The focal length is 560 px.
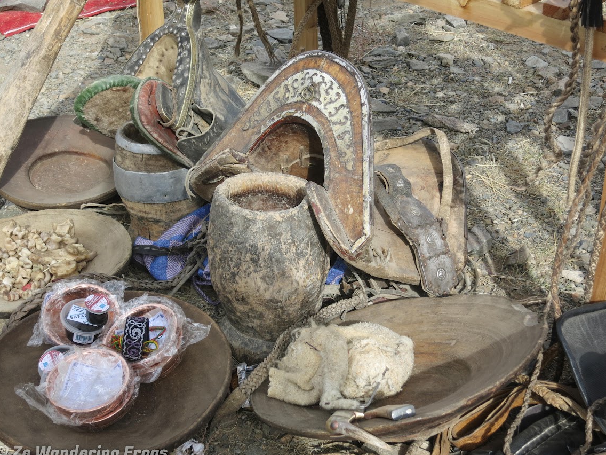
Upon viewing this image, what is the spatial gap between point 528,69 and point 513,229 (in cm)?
215

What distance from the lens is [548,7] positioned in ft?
6.16

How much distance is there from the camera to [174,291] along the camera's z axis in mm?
2654

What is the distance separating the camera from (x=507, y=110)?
417 cm

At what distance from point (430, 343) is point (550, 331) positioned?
0.65m

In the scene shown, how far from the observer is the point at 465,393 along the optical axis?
1.61 metres

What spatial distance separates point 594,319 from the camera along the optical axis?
78.1 inches

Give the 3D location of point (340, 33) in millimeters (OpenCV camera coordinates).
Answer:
(240, -1254, 3601)

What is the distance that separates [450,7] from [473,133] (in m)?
1.86

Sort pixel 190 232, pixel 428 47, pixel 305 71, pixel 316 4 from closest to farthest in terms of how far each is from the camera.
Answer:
pixel 305 71
pixel 190 232
pixel 316 4
pixel 428 47

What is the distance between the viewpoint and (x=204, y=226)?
9.02 feet

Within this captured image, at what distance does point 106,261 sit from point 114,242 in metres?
0.14

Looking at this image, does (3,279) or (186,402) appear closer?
(186,402)

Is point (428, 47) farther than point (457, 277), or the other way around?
point (428, 47)

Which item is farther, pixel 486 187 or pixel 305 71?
pixel 486 187

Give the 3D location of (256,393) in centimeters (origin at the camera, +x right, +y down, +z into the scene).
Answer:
(-16, 58, 193)

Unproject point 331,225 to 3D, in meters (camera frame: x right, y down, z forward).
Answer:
(0.11, -0.01, 2.07)

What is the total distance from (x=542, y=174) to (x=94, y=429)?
116 inches

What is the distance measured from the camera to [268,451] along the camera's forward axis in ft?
6.86

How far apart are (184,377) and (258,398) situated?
31 cm

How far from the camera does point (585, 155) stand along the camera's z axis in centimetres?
173

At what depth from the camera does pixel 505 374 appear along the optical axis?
1.59m

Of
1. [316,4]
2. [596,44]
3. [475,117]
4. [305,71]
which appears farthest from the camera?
[475,117]
